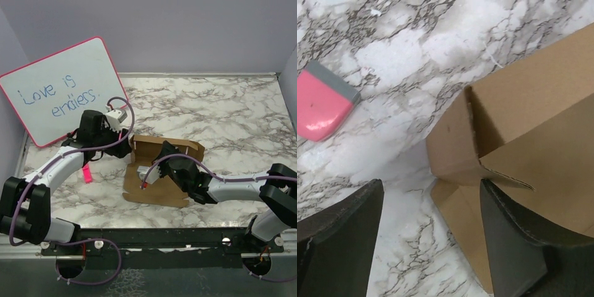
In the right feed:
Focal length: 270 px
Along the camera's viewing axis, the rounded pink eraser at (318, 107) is 196 mm out.
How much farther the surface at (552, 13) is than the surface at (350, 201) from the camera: 169 mm.
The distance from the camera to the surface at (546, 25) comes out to 274 mm.
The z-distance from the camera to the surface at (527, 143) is 265 mm.
